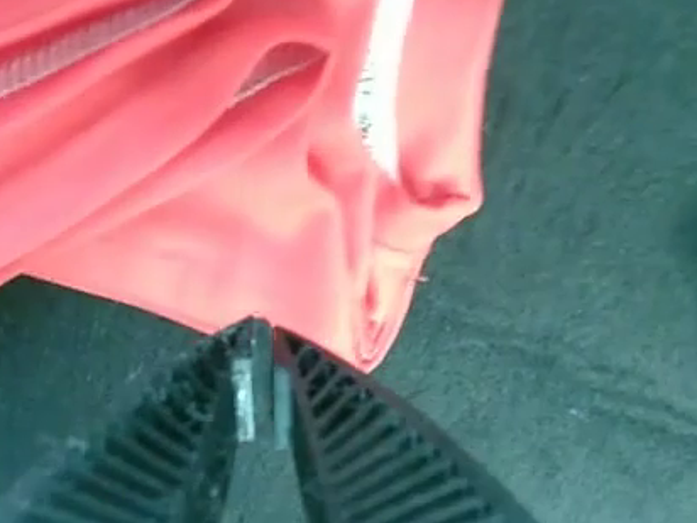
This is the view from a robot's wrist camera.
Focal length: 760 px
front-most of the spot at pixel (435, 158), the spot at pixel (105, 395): The spot at pixel (435, 158).
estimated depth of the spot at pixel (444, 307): 0.21 m.
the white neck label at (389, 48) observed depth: 0.16 m.
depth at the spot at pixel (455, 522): 0.09 m.
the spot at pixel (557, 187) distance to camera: 0.20 m.
